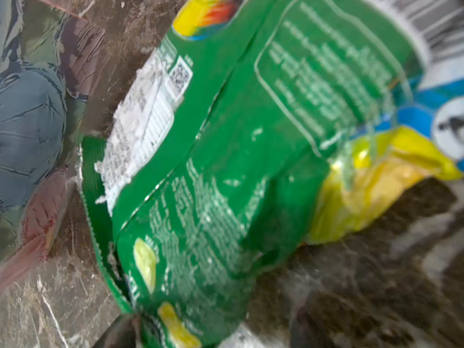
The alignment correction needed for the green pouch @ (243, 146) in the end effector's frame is 0.01 meters to the right and 0.07 meters up.
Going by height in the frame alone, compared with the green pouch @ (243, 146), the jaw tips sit lower.
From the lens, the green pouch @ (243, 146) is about 0.06 meters away.
